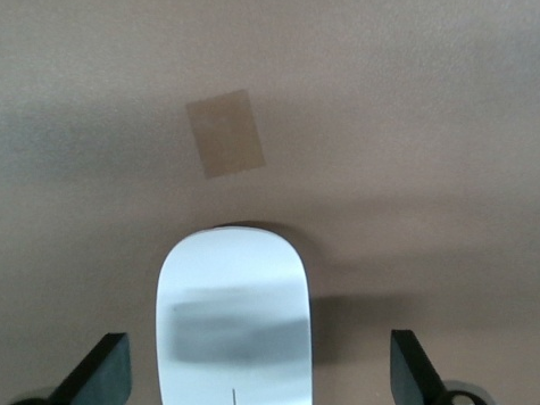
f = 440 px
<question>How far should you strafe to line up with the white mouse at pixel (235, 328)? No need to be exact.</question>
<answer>10 mm to the left to line up with the white mouse at pixel (235, 328).</answer>
